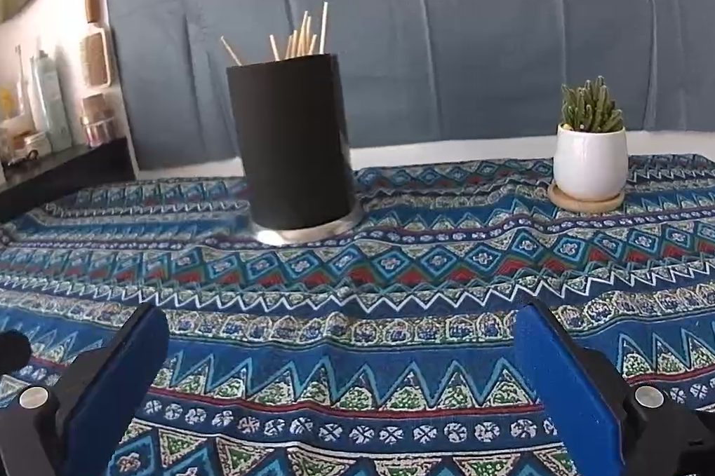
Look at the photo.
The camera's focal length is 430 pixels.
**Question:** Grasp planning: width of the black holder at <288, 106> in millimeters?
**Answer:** 100 millimeters

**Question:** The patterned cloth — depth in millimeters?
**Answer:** 168 millimeters

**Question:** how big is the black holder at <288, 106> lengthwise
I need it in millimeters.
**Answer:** 152 millimeters

